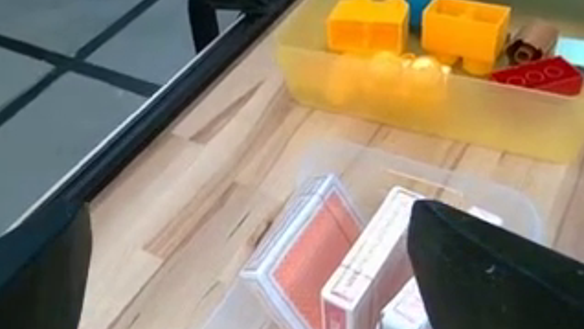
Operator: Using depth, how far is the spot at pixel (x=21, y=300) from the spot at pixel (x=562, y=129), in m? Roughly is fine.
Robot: distance from the spot at pixel (x=21, y=300) to the spot at pixel (x=562, y=129) is roughly 0.45m
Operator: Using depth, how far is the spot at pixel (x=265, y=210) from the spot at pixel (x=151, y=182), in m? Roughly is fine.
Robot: distance from the spot at pixel (x=265, y=210) to the spot at pixel (x=151, y=182) is roughly 0.10m
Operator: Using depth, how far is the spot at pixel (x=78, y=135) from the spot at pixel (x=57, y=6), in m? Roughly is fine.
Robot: distance from the spot at pixel (x=78, y=135) to the spot at pixel (x=57, y=6) is roughly 1.03m
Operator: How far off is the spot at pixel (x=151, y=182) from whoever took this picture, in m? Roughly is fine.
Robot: The camera is separated from the spot at pixel (x=151, y=182) by 0.50m.
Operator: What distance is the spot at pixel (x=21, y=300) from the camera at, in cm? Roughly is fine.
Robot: Along the camera's viewing axis, the spot at pixel (x=21, y=300) is 7cm out.
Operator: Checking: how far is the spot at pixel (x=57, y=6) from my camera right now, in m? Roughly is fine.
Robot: Looking through the camera, the spot at pixel (x=57, y=6) is about 2.63m away.
